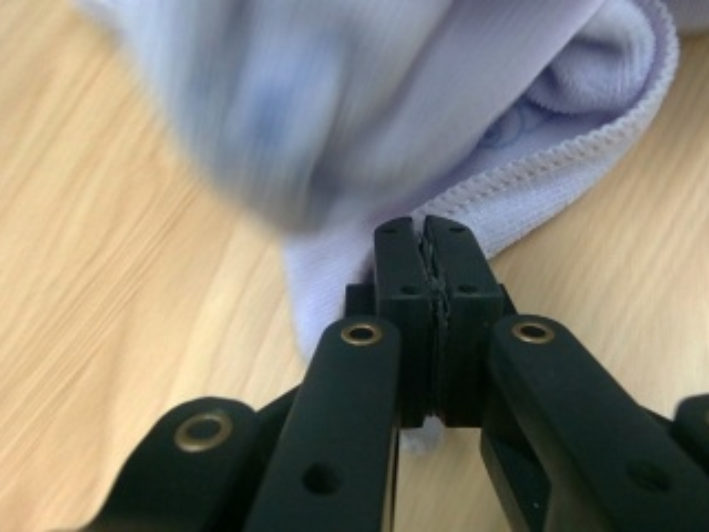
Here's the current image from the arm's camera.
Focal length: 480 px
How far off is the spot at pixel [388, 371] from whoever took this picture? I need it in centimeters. Approx. 6.5 centimeters.
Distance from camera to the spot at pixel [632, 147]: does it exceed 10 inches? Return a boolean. False
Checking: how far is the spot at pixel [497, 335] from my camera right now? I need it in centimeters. Approx. 7.1 centimeters.
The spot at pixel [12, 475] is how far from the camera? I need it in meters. Approx. 0.138 meters.
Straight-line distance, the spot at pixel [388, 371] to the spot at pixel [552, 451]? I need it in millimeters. Approx. 22 millimeters.
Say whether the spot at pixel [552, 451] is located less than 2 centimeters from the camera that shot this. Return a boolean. False
